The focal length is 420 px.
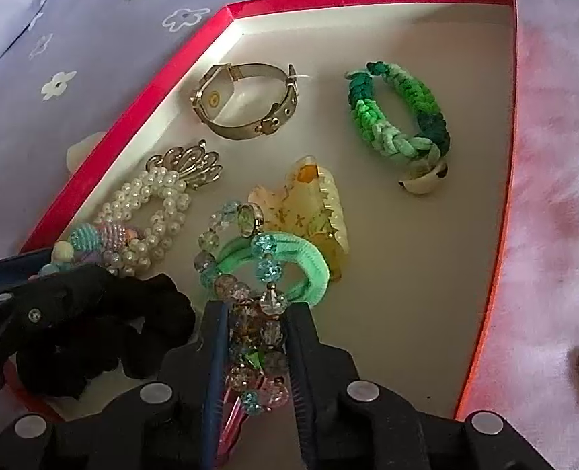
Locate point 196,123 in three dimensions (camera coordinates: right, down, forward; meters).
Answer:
(-0.055, -0.067, 0.238)

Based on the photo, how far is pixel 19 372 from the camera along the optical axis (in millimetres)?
145

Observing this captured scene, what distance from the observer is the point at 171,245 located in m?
0.185

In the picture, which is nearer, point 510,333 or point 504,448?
point 504,448

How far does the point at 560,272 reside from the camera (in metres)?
0.123

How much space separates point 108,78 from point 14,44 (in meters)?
0.337

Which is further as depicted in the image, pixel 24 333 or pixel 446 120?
pixel 446 120

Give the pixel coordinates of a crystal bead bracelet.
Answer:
[256,337]

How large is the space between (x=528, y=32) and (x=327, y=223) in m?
0.174

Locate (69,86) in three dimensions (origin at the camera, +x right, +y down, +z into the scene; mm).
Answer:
(-201, -135, 324)

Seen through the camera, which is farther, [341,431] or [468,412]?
[468,412]

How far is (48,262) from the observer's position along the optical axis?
16.5 cm

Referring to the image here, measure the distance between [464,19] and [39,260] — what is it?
263mm

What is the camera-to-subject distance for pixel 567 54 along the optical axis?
171 millimetres

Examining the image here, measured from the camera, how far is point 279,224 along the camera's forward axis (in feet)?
0.467

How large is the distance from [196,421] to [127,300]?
0.303 feet

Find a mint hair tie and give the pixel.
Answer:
[298,256]

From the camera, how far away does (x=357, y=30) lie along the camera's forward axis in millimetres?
238

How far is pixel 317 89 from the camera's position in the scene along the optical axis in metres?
0.218
